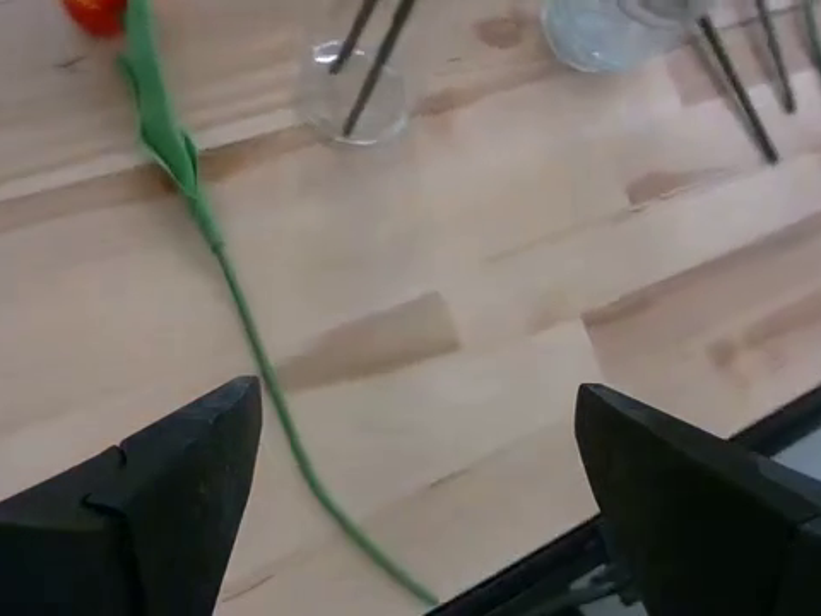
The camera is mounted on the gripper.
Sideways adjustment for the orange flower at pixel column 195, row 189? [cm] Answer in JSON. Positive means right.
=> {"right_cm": -8.7}
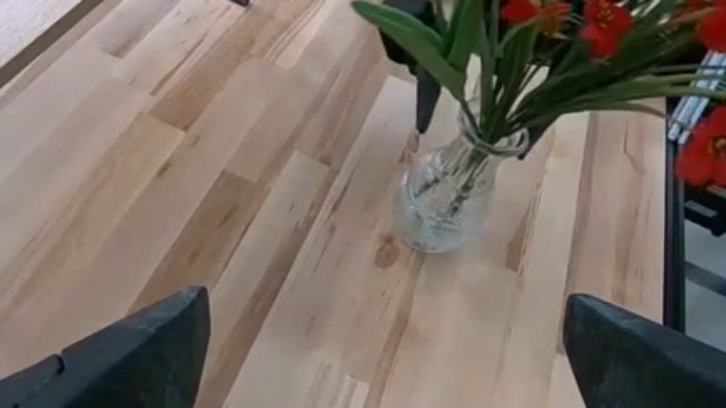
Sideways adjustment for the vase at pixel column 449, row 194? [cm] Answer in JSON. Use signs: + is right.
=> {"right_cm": 6.9}
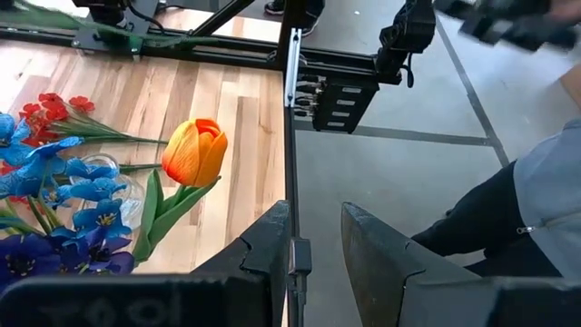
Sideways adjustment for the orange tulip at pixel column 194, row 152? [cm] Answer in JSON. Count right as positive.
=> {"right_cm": -6.5}
